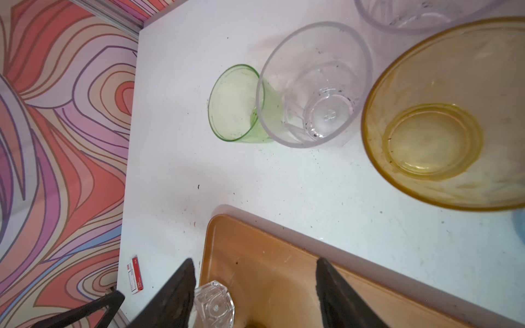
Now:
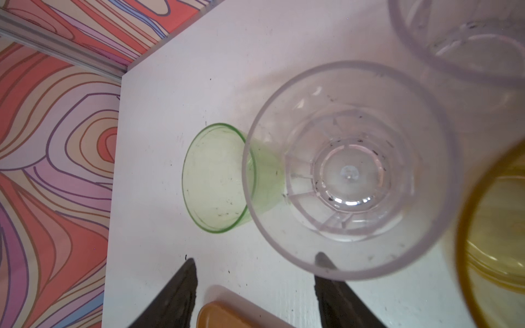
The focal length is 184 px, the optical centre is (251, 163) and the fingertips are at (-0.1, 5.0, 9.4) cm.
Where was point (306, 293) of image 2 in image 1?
[291, 200]
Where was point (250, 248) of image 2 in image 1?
[252, 174]
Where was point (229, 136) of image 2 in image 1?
[245, 78]
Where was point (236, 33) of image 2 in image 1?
out of view
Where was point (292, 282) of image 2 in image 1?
[281, 195]
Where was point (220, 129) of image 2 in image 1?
[240, 71]
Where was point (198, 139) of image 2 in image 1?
[222, 78]
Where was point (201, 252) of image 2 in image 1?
[212, 182]
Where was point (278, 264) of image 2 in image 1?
[272, 183]
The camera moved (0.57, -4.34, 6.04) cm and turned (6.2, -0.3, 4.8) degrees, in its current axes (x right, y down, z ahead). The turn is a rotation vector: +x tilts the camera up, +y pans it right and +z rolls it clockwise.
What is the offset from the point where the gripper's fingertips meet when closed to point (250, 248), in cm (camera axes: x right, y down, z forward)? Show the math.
Same point in image 1: (252, 174)
Lens distortion: small, but non-square pixels can throw off triangulation
Estimated depth ≈ 20.1 cm
Right of the camera ≈ -0.1 cm
Down from the camera ≈ 8.7 cm
Offset = (right, down, depth) - fingertips = (-0.1, 8.7, 20.1) - (-0.1, 5.0, 9.4) = (0.0, 3.7, 10.7) cm
Between the fingers? no
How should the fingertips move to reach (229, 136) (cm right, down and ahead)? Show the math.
Same point in image 1: (245, 78)
Lens distortion: small, but non-square pixels can throw off triangulation
Estimated depth ≈ 13.2 cm
Right of the camera = (x - centre x) · depth / focal length = (229 - 251) · 13.2 / 184 = -1.6 cm
Down from the camera = (y - centre y) · depth / focal length = (136 - 163) · 13.2 / 184 = -1.9 cm
Offset = (right, down, depth) - fingertips = (-1.6, -1.9, 13.2) - (-0.1, 5.0, 9.4) = (-1.5, -6.9, 3.8) cm
Between the fingers? no
